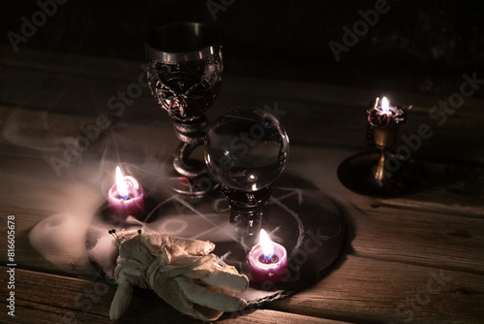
Quick check: how far is the lit pink candle seen at (267, 260) from the brass candle holder seen at (381, 157)? Measure in millimetres. No need to be exact.

193

Quick check: how far is the glass ball stand seen at (246, 164) from the goblet stem seen at (188, 146)? Measure in millimetres. No need to be exact.

126

check: width of the brass candle holder seen at (381, 157) < 50 mm? Yes or no?

no

will need to grip the ornate metal goblet seen at (186, 90), how wide is it
Measure in millimetres. No need to be exact.

64

